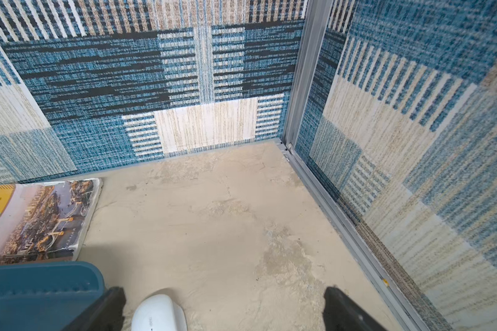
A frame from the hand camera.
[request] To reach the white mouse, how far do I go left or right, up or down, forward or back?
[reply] 3.4 inches left, 7.3 inches down, 4.0 inches forward
